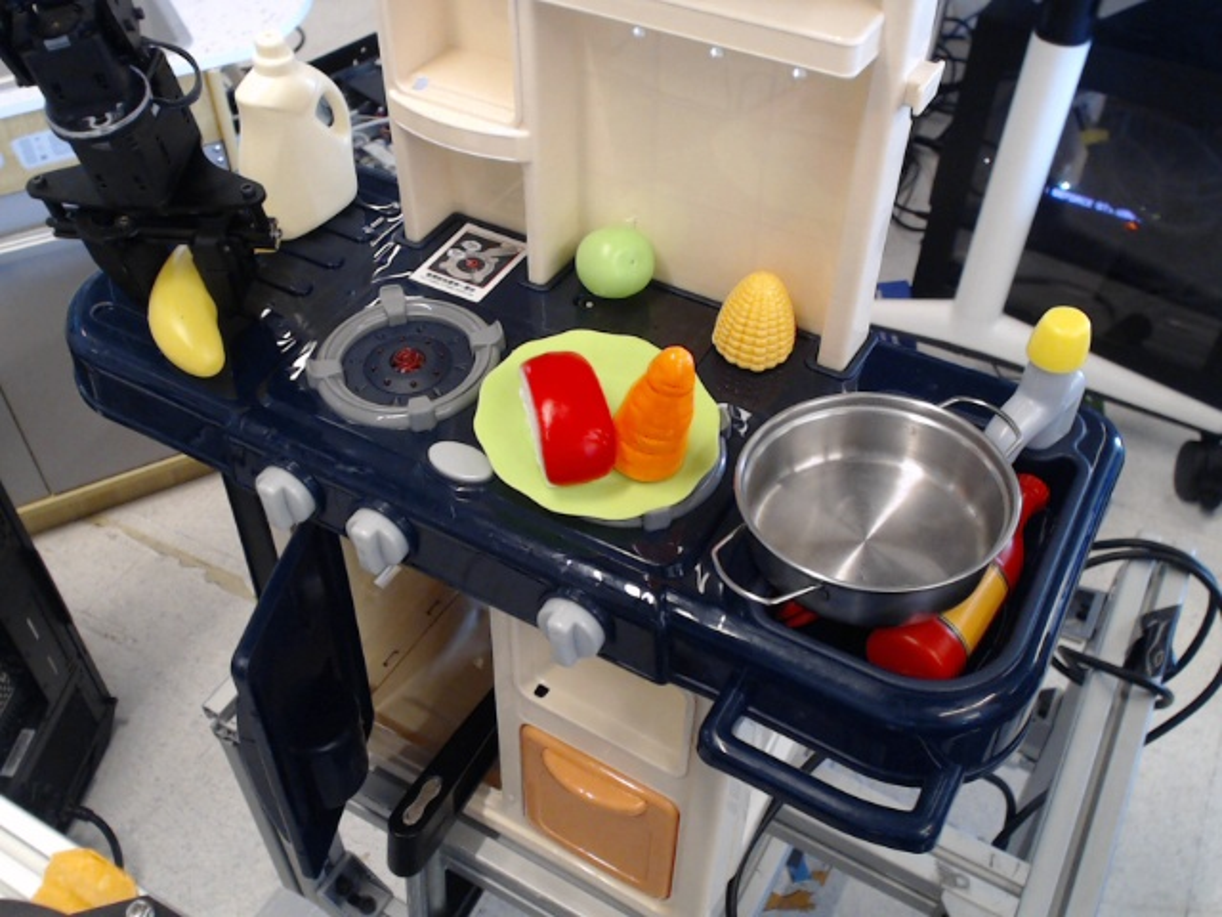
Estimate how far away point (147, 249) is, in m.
0.525
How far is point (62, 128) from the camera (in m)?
0.435
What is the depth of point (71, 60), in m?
0.415
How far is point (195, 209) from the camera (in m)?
0.473
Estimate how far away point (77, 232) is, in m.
0.490
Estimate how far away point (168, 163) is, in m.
0.472
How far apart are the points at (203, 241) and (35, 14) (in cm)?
10.2
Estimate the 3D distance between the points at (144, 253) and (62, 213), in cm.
3.7
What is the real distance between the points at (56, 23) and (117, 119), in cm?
3.7
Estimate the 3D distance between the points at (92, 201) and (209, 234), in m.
0.048
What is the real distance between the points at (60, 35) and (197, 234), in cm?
9.8
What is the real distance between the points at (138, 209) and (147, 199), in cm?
0.8
